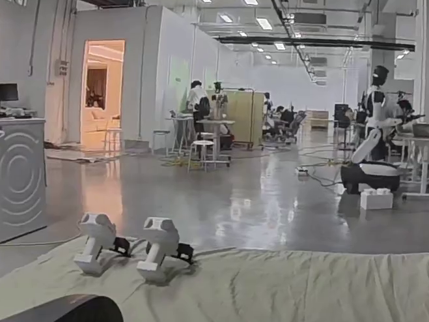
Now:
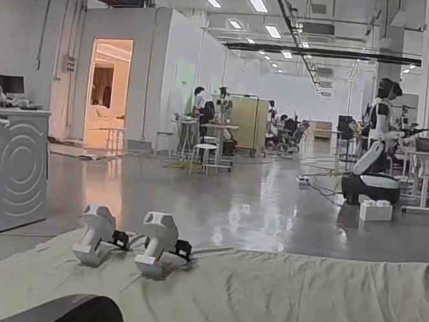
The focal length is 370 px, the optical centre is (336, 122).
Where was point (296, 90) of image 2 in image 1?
[291, 81]
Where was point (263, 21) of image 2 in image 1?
[255, 13]
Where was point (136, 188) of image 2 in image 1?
[135, 188]
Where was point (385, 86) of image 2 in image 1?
[379, 73]
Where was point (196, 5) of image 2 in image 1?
[186, 1]
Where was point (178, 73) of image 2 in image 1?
[171, 70]
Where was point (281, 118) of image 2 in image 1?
[277, 109]
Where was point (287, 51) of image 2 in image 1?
[280, 43]
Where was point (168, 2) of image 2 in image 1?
[158, 0]
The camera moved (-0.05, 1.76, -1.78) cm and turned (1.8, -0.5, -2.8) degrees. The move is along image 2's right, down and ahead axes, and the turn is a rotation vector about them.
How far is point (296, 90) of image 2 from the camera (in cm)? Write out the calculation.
In image 1: (291, 81)
Lens distortion: small
Without the rotation = (291, 81) rotated by (-1.8, 0.5, 2.8) degrees = (296, 91)
Parallax in y = 91 - 90 = 1 px, too small to triangulate
Depth ≈ 771.9 cm
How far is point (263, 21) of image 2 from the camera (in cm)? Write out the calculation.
In image 1: (255, 13)
Lens distortion: too large to triangulate
Depth ≈ 788.3 cm
